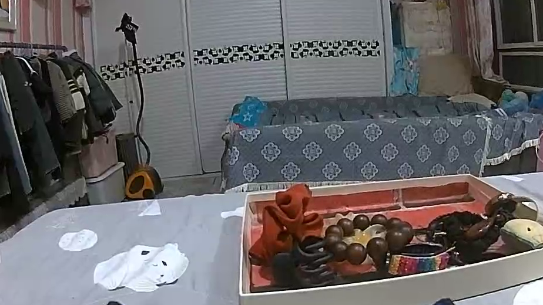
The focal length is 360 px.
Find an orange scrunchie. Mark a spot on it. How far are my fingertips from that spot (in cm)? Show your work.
Where the fingertips would meet: pixel (276, 290), depth ≈ 13.1 cm
Orange scrunchie: pixel (287, 220), depth ≈ 32.2 cm
Forward = object depth − fingertip depth = 32.2 − 13.1 = 19.1 cm
Right of the fingertips ≈ 1.0 cm
Down from the fingertips ≈ -1.4 cm
Straight-line distance = √(forward² + right² + down²) = √(19.1² + 1.0² + (-1.4)²) = 19.2 cm
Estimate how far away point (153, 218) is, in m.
0.502
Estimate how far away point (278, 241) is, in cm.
32.1
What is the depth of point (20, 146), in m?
1.483
